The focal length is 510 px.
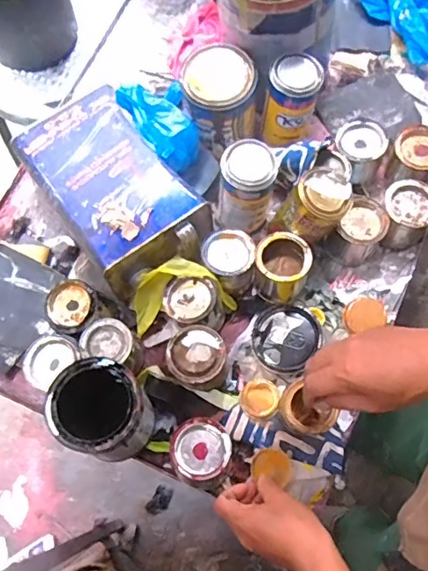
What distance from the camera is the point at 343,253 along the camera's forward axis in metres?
0.735

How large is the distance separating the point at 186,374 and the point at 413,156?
434mm

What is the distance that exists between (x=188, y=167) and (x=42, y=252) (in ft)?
0.780

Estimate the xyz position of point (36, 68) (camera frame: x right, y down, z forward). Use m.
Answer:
(-0.379, -0.459, 1.138)

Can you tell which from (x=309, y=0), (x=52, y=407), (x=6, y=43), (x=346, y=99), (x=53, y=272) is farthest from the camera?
(x=6, y=43)

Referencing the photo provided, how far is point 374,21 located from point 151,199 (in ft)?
1.638

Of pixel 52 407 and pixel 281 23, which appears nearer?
pixel 52 407

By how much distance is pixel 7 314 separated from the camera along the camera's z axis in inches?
27.77

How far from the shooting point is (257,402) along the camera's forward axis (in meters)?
0.668

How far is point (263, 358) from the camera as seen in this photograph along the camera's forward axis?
27.09 inches

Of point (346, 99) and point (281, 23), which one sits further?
point (346, 99)

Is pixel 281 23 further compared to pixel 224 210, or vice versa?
pixel 224 210

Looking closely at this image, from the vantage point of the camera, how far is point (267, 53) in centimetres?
70.8

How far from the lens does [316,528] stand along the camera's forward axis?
514mm

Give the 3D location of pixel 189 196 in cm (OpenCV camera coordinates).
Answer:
(-3.1, -11.2, 65.8)

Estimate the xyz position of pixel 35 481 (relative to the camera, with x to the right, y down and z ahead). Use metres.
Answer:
(-0.452, 0.500, 1.263)

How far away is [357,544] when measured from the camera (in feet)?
3.788

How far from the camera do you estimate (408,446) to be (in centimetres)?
74.7

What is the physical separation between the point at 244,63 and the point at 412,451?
59.6 centimetres

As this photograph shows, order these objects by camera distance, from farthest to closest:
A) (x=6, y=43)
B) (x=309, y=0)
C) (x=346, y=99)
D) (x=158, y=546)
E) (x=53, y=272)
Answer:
(x=158, y=546) > (x=6, y=43) > (x=346, y=99) > (x=53, y=272) > (x=309, y=0)

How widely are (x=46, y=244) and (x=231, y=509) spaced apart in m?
0.457

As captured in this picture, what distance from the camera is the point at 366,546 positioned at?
3.776ft

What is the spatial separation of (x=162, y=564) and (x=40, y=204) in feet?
2.940
